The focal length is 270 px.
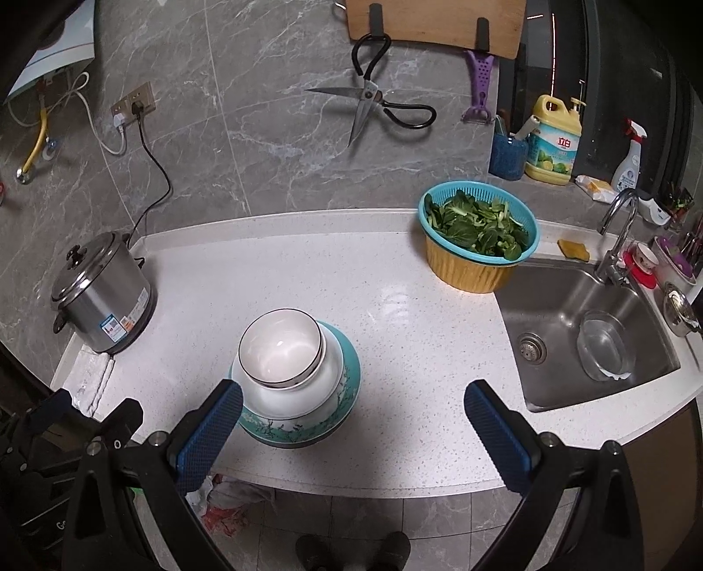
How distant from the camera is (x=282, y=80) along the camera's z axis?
16.19 inches

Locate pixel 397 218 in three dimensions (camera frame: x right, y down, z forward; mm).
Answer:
(112, -220, 657)

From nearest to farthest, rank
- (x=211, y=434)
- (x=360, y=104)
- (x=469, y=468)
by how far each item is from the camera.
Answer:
(x=211, y=434) < (x=469, y=468) < (x=360, y=104)

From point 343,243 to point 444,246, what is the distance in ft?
0.91

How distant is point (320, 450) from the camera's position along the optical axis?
13.94 inches

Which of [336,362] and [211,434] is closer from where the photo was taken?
[211,434]

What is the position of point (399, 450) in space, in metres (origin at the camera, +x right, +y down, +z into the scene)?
(0.066, 0.212, 0.346)

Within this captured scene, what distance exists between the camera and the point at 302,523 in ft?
2.94

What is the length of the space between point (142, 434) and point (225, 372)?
22.9 cm

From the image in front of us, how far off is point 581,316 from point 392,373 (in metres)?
0.73

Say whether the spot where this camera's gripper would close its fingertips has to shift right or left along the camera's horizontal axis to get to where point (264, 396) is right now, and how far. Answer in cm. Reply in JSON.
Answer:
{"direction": "left", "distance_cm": 12.6}

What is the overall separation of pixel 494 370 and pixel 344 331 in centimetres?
27.8

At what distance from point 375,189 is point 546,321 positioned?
0.69 metres

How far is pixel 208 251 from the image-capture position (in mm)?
695

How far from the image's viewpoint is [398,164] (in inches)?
21.97

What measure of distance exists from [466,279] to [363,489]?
16.57 inches

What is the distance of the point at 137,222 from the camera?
26.39 inches

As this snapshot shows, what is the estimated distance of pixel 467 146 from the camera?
50.5 centimetres

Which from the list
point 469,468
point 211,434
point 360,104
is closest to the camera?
point 211,434

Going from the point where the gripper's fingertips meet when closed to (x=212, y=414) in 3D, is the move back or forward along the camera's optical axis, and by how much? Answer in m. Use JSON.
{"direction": "back", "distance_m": 0.044}

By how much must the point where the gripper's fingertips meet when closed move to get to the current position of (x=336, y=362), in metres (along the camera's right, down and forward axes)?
(-0.024, 0.043, 0.236)

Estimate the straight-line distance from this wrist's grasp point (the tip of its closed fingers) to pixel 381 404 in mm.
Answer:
295

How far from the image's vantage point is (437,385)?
1.340 ft

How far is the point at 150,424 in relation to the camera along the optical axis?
0.37 metres

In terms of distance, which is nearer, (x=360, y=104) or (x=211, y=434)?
(x=211, y=434)

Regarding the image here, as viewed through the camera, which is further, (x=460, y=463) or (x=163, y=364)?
(x=163, y=364)

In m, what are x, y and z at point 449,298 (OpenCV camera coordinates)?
(0.195, -0.013, 0.524)
